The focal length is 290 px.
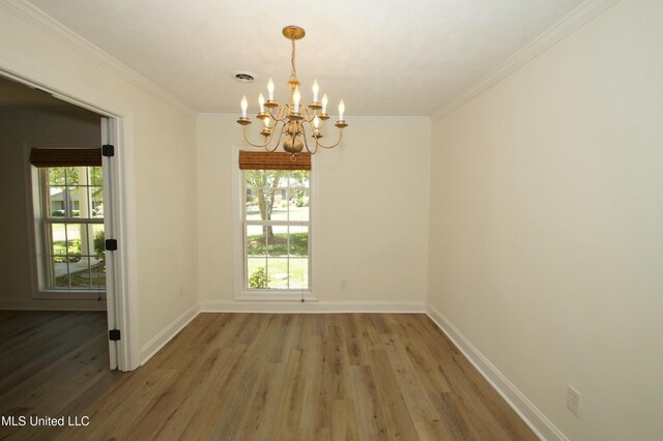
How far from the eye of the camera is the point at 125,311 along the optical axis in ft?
8.05

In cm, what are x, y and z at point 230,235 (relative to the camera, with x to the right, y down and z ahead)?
(-130, 19, 371)

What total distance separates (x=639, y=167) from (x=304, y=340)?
9.38ft

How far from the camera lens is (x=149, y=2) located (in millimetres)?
1525

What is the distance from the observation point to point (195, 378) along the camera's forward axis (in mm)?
2395

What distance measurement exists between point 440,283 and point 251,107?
299 centimetres

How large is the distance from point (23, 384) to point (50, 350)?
608 millimetres

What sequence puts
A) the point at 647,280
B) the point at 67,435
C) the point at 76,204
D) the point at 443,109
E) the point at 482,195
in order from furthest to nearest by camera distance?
the point at 76,204, the point at 443,109, the point at 482,195, the point at 67,435, the point at 647,280

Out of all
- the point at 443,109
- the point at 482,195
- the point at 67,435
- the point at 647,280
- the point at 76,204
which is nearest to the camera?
the point at 647,280

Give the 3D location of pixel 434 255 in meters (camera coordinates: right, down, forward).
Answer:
(1.28, 0.43, 3.60)

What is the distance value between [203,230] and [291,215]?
3.73ft

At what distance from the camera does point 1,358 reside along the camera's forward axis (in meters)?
2.63

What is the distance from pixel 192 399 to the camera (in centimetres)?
214

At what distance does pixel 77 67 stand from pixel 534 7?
2804 mm

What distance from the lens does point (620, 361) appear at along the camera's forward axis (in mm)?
1370

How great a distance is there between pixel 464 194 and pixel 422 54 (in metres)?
1.41

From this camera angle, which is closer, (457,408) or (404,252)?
(457,408)

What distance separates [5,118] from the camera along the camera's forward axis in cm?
361

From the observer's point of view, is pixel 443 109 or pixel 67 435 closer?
pixel 67 435

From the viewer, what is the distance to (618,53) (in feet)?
4.50

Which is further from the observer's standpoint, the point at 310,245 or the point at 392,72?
the point at 310,245

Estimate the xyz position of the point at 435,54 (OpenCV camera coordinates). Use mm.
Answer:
(736, -1175, 2043)

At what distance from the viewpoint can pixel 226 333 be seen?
10.4ft
